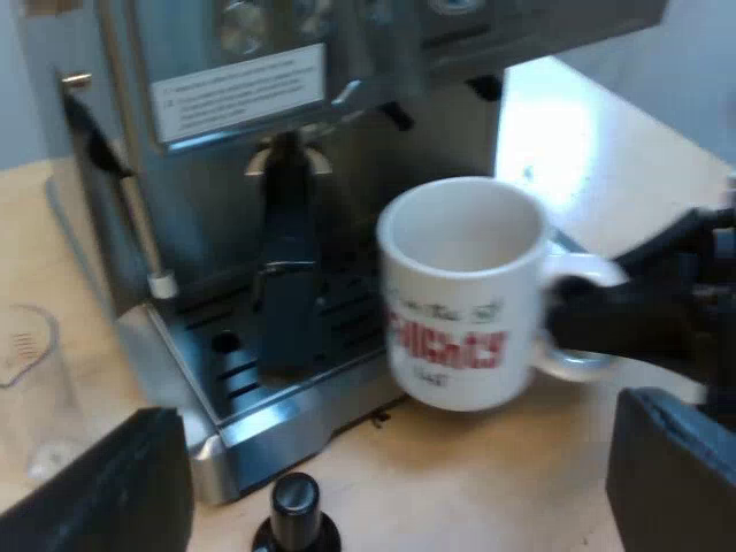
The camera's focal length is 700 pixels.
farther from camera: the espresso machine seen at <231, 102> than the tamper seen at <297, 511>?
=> nope
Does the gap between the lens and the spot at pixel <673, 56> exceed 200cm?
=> nope
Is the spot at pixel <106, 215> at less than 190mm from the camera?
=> nope
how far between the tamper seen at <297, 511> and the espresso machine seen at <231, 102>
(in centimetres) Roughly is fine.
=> roughly 19cm
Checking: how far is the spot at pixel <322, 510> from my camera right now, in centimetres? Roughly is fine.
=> roughly 42cm
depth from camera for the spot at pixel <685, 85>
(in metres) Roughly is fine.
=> roughly 1.39m
